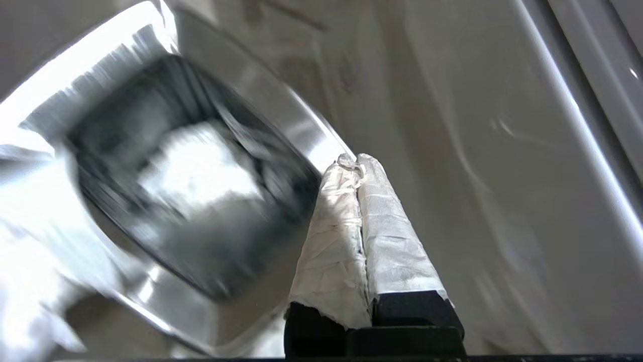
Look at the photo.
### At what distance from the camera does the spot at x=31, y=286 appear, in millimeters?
Close to 196 millimeters.

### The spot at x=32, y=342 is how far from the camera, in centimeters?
Around 19.2 centimeters.

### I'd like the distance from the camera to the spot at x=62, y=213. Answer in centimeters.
About 18.6 centimeters.

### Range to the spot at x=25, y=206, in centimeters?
18.5 centimeters, roughly.

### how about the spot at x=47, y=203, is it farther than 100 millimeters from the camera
yes

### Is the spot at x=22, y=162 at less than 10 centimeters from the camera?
no

